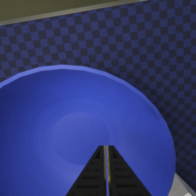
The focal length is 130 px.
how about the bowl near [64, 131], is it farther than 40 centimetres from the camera No.
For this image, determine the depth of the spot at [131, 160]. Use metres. 0.161 metres.
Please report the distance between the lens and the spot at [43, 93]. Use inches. 5.5 inches.
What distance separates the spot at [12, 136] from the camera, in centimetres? 15.0 centimetres.
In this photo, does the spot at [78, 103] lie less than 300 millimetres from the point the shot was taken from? Yes.
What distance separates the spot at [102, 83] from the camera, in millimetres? 121 millimetres.
